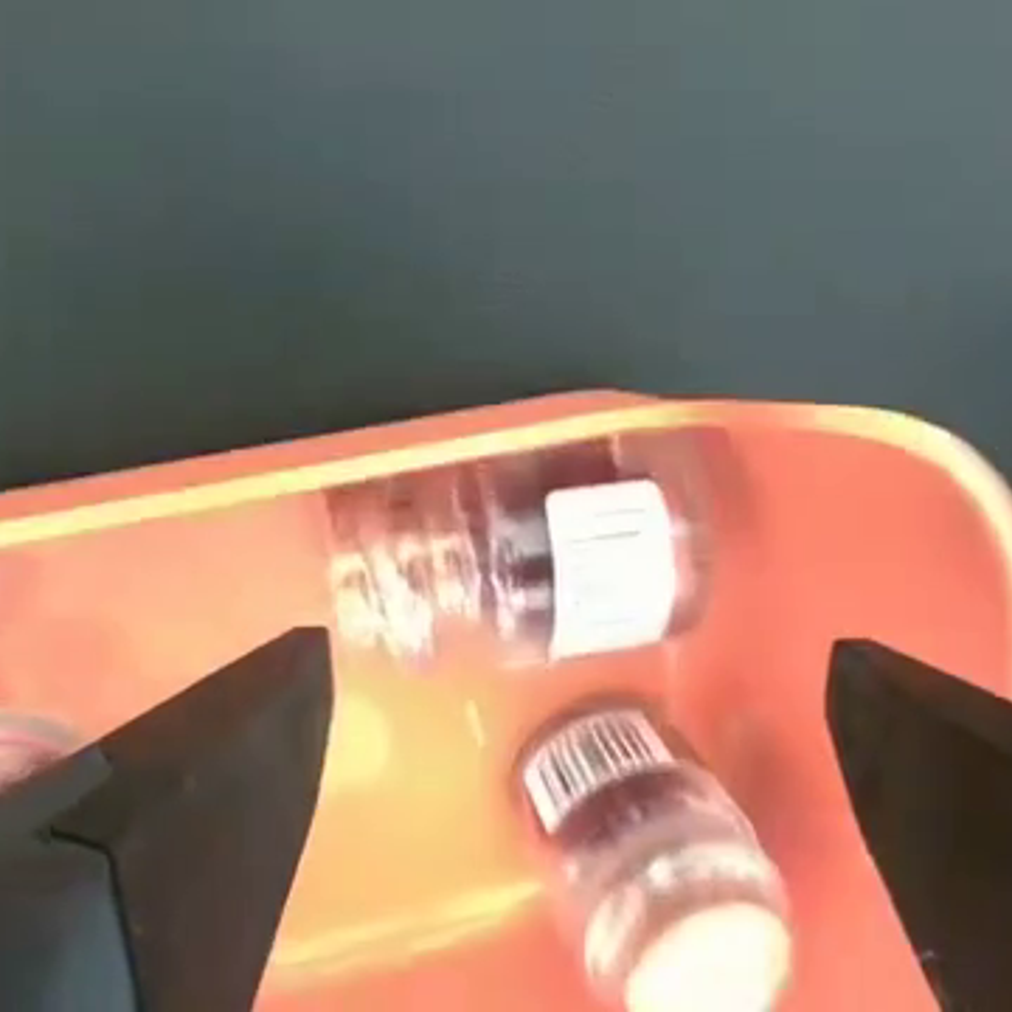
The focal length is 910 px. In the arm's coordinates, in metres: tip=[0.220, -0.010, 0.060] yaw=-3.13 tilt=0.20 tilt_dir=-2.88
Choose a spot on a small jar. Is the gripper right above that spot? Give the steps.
Small jar: at (664, 881)
Where the gripper would land: (549, 594)
Gap right in the image ≈ 0.016 m
Gap up in the image ≈ -0.043 m
Image right, in the arm's axes = (cos(yaw), sin(yaw)) = (cos(-3.13), sin(-3.13)) = (-1.000, -0.012)
Image up, in the arm's axes = (-sin(yaw), cos(yaw)) = (0.012, -1.000)
Move = gap right * image right + gap up * image up = 0.016 * (-1.000, -0.012) + (-0.043) * (0.012, -1.000) = (-0.017, 0.043) m
Goal = tip + move = (0.220, -0.010) + (-0.017, 0.043) = (0.203, 0.033) m
Distance to move = sqrt((-0.017)^2 + 0.043^2) = 0.046 m
Lined up (within 0.02 m)? 0.046 >= 0.02, so no
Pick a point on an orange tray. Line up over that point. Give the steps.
Orange tray: at (54, 600)
Where the gripper would land: (549, 594)
Gap right in the image ≈ -0.078 m
Gap up in the image ≈ -0.012 m
Image right, in the arm's axes = (cos(yaw), sin(yaw)) = (cos(-3.13), sin(-3.13)) = (-1.000, -0.012)
Image up, in the arm's axes = (-sin(yaw), cos(yaw)) = (0.012, -1.000)
Move = gap right * image right + gap up * image up = -0.078 * (-1.000, -0.012) + (-0.012) * (0.012, -1.000) = (0.078, 0.013) m
Goal = tip + move = (0.220, -0.010) + (0.078, 0.013) = (0.298, 0.003) m
Distance to move = sqrt(0.078^2 + 0.013^2) = 0.079 m
Lined up before moving (within 0.02 m)? 0.079 >= 0.02, so no
